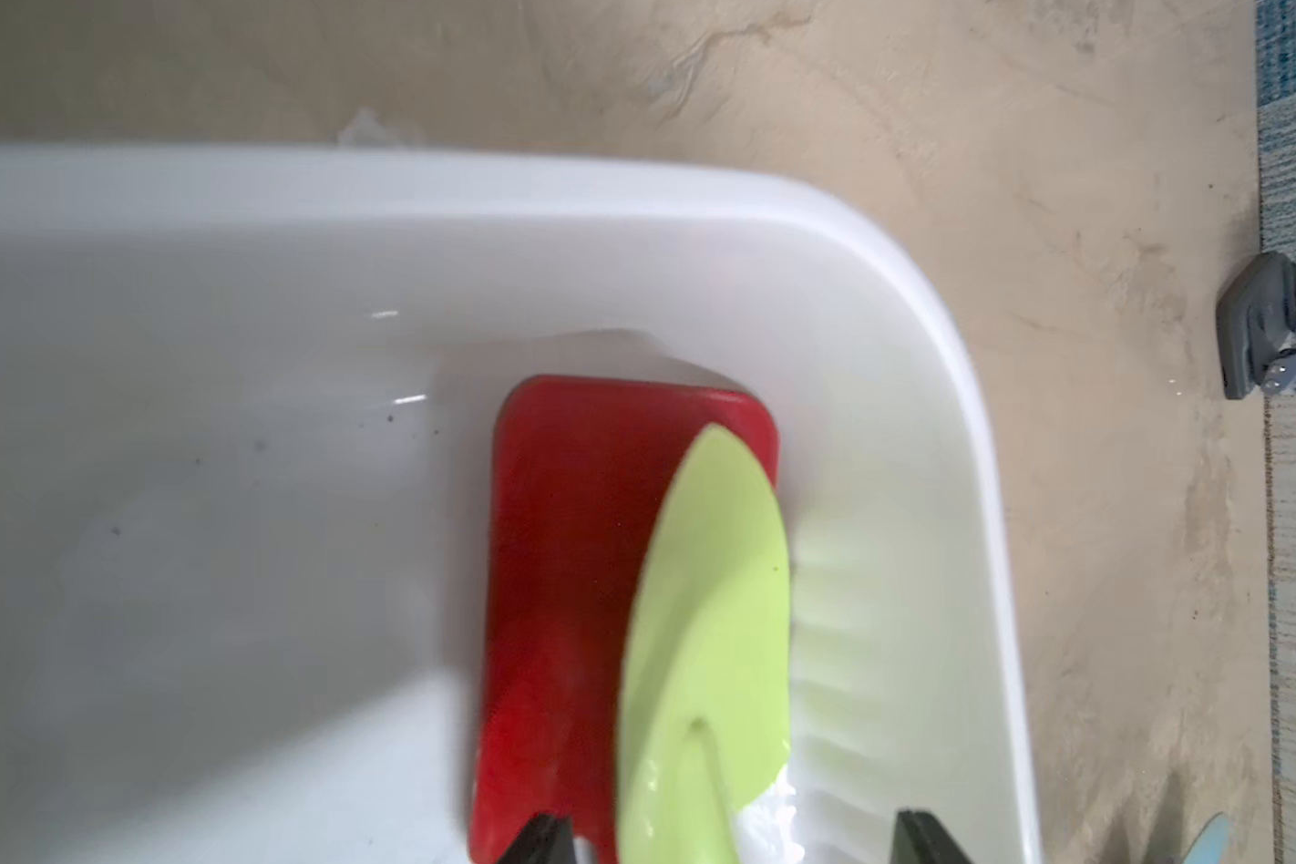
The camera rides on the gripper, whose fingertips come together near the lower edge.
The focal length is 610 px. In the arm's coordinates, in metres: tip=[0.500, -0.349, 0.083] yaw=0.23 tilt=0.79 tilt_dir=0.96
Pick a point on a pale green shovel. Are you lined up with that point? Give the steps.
Pale green shovel: pixel (704, 629)
Spot straight below the gripper: (680, 802)
Gap right in the picture ≈ 0.004 m
Gap up in the picture ≈ 0.028 m
Picture right, in the arm's axes = (cos(yaw), sin(yaw)) = (cos(0.23), sin(0.23)) = (0.974, 0.228)
Picture up, in the arm's axes = (-sin(yaw), cos(yaw)) = (-0.228, 0.974)
Move = gap right × picture right + gap up × picture up = 0.004 × (0.974, 0.228) + 0.028 × (-0.228, 0.974) = (-0.002, 0.028) m
New position = tip + move = (0.500, -0.349) + (-0.002, 0.028) = (0.498, -0.321) m
Length of the move = √((-0.002)² + 0.028²) = 0.028 m
Lined up (within 0.02 m)? 0.028 ≥ 0.02, so no
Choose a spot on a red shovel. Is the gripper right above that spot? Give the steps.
Red shovel: pixel (552, 550)
Spot straight below the gripper: (680, 802)
Gap right in the picture ≈ -0.017 m
Gap up in the picture ≈ 0.041 m
Picture right, in the arm's axes = (cos(yaw), sin(yaw)) = (cos(0.23), sin(0.23)) = (0.974, 0.228)
Picture up, in the arm's axes = (-sin(yaw), cos(yaw)) = (-0.228, 0.974)
Move = gap right × picture right + gap up × picture up = -0.017 × (0.974, 0.228) + 0.041 × (-0.228, 0.974) = (-0.026, 0.036) m
New position = tip + move = (0.500, -0.349) + (-0.026, 0.036) = (0.474, -0.313) m
Length of the move = √((-0.026)² + 0.036²) = 0.044 m
Lined up (within 0.02 m)? 0.044 ≥ 0.02, so no
